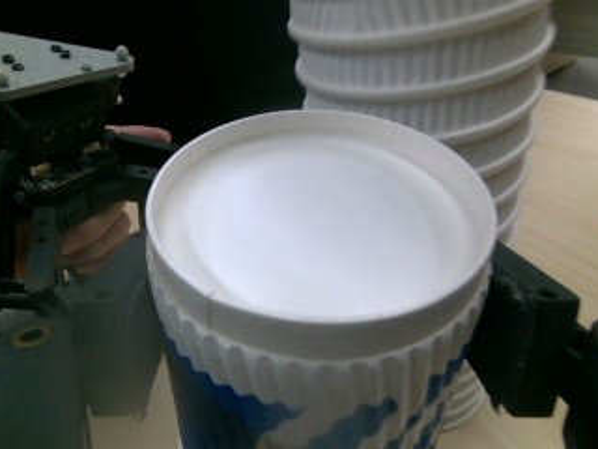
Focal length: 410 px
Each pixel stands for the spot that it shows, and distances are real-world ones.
Length of the straight line joining the spot at pixel (70, 371) and the spot at pixel (490, 356)?
=> 7.7 cm
What's the range from the camera to the spot at pixel (572, 401)?
=> Roughly 7.5 cm.
What depth would a depth sensor at the camera report for the spot at pixel (159, 279)?
=> About 6.3 cm.
How far is the spot at pixel (346, 113) to the spot at pixel (498, 330)?
=> That's roughly 5.4 cm.
In three-dimensional space, how far apart are the spot at pixel (572, 401) and the spot at pixel (202, 406)?
=> 6.5 cm
Looking at this photo, what's the depth of the spot at pixel (202, 406)?
=> The depth is 6.8 cm.
